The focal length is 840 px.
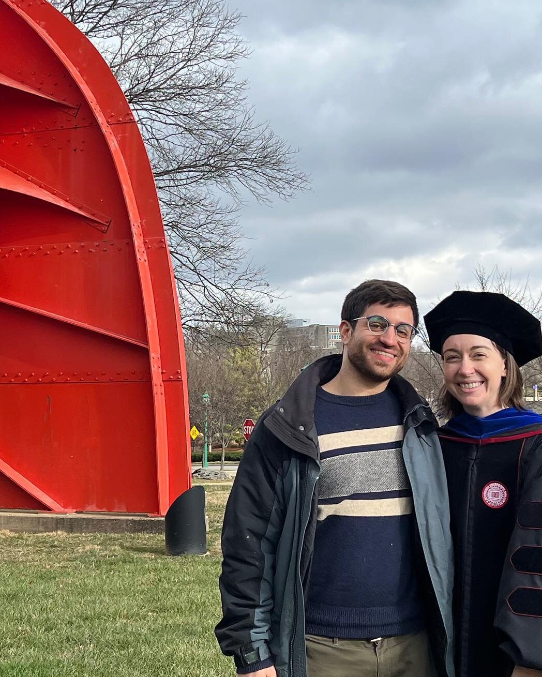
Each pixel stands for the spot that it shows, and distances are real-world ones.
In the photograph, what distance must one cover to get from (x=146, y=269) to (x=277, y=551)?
8.12 m

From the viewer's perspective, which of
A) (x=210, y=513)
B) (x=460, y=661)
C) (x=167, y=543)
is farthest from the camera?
(x=210, y=513)

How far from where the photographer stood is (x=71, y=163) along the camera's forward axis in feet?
35.6

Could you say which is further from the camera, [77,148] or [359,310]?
[77,148]

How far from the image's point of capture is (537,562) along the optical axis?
230cm

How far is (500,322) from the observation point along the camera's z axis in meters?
2.72

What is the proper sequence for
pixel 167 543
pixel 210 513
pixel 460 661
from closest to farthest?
pixel 460 661 → pixel 167 543 → pixel 210 513

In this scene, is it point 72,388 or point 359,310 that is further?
point 72,388

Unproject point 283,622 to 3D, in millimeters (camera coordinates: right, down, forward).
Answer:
(38, 872, 2529)

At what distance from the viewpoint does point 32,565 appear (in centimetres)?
874

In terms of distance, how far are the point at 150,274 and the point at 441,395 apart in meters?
7.95

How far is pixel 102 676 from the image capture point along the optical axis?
5.04 meters

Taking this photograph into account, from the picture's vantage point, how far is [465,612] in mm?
2447

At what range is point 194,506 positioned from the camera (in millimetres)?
9883

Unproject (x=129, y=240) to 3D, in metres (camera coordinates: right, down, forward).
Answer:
(-1.75, -1.20, 10.51)

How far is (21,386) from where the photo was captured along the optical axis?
10.7 m

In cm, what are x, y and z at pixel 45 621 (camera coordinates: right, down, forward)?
(-173, 217, 639)

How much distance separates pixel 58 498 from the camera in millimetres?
10689

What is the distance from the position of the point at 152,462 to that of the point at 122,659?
194 inches

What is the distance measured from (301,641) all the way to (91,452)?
8.40 metres

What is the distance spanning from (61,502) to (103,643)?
511cm

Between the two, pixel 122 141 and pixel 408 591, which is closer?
pixel 408 591

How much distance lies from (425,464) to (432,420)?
0.18 metres
